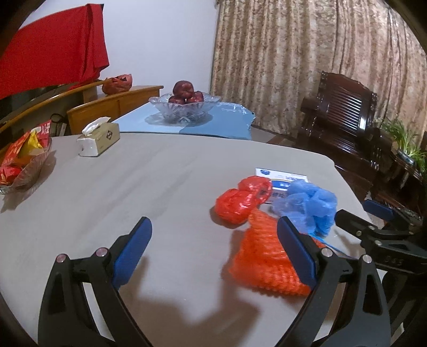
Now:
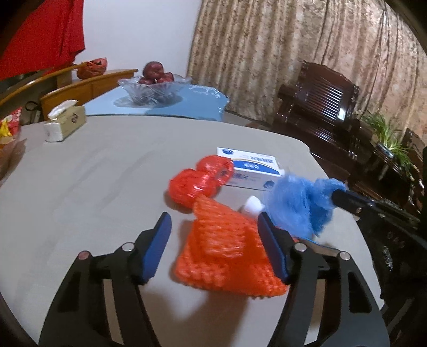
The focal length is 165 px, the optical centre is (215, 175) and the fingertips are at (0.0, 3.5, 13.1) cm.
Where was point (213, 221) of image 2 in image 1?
[265, 230]
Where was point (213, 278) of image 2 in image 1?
[262, 275]
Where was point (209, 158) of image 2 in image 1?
[250, 178]
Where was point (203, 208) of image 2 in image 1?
[257, 219]
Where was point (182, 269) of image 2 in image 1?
[235, 268]
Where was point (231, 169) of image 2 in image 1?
[270, 189]
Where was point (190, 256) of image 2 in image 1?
[243, 258]
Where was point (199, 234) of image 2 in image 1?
[253, 240]
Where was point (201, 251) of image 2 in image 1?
[254, 254]
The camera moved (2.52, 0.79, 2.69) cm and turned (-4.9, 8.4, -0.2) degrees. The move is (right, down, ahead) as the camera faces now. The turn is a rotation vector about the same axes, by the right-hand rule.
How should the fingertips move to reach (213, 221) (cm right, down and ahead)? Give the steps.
Match in image 1: (265, 230)
Lens distortion: too large to triangulate
Depth ≈ 12.8 cm
Right of the camera = (x - centre x) · depth / focal length = (213 - 215) · 12.8 / 165 = -0.2 cm
Down from the camera = (y - centre y) · depth / focal length = (221 - 175) · 12.8 / 165 = 3.6 cm
Offset = (right, down, depth) - fingertips = (-0.2, 3.6, 12.8) - (0.0, 3.5, 13.1) = (-0.2, 0.1, -0.3) cm
Would closing now pinch that exact spot? yes
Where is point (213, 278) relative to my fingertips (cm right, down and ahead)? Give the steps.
Match in image 1: (262, 275)
Lens distortion: too large to triangulate
Depth ≈ 11.2 cm
Right of the camera ≈ -0.2 cm
Down from the camera ≈ 8.2 cm
Offset = (right, down, depth) - fingertips = (-0.2, 8.2, 11.2) - (0.0, 3.5, 13.1) = (-0.2, 4.7, -1.9) cm
Would closing now pinch that exact spot? no
